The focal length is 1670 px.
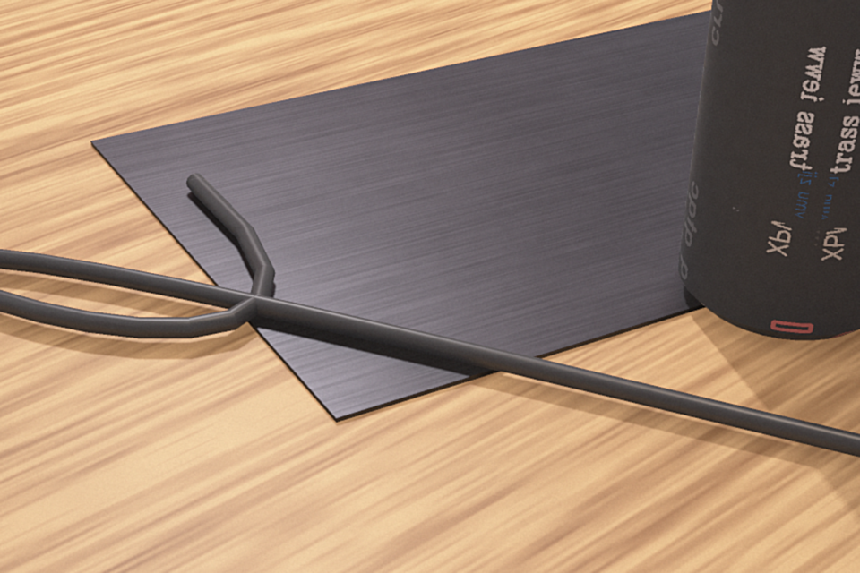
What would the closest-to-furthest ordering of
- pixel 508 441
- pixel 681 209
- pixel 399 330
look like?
pixel 508 441
pixel 399 330
pixel 681 209

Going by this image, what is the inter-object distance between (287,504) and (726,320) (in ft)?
0.554

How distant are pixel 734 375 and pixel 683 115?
18.5cm

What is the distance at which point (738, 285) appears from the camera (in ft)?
1.756

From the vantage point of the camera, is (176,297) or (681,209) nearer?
(176,297)

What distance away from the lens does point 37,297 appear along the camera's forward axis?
55.4 centimetres

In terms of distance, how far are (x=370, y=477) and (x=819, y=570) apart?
127 millimetres

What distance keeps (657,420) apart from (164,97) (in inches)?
11.02

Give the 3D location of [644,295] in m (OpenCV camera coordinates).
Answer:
(0.072, 0.003, 0.565)

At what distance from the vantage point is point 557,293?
22.21 inches

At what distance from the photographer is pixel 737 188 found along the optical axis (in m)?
0.521

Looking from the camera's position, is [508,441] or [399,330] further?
[399,330]

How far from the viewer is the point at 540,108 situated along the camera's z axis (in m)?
0.686

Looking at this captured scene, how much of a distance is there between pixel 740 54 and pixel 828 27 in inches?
1.19

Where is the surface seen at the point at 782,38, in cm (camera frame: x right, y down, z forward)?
(10.3, -7.3, 48.9)

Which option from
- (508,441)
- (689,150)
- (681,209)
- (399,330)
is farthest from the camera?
(689,150)

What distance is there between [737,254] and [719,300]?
0.064ft

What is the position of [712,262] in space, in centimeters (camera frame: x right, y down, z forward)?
(9.1, -0.8, 54.0)

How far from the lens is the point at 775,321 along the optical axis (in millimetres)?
535

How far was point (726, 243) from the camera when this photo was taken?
532 mm

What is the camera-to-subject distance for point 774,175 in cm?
51.1

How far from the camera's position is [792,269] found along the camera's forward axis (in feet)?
1.719

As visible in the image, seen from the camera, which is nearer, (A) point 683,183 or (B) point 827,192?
(B) point 827,192
